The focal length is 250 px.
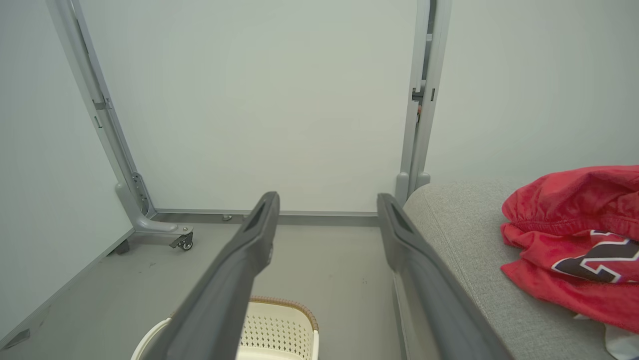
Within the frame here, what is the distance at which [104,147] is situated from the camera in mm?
710

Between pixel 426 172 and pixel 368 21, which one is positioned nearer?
pixel 368 21

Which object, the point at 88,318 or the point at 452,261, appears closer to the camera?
the point at 452,261

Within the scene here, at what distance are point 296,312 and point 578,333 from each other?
39.9cm

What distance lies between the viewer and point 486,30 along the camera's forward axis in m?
0.600

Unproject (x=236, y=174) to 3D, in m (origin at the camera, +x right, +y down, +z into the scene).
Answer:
(-0.286, -0.016, 0.843)

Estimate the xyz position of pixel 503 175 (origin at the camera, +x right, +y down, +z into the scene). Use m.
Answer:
(0.579, -0.012, 0.758)

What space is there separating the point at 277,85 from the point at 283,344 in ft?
2.123

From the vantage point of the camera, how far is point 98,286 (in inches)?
27.90

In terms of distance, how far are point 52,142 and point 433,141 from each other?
1.021 metres

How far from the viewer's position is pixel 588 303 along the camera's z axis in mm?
202

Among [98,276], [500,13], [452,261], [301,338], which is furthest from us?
[98,276]

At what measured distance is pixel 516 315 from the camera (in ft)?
0.789

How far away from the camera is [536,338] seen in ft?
0.715

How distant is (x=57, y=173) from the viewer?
588 mm

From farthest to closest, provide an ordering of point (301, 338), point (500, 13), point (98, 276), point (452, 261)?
point (98, 276), point (500, 13), point (301, 338), point (452, 261)

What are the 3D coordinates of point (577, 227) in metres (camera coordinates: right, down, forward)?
(0.262, 0.049, 0.238)

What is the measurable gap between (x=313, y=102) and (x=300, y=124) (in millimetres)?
77

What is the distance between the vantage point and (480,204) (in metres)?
0.404

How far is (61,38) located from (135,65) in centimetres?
17.0

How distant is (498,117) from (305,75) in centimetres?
56.4

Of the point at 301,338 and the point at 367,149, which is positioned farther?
the point at 367,149

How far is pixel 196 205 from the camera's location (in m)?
0.916
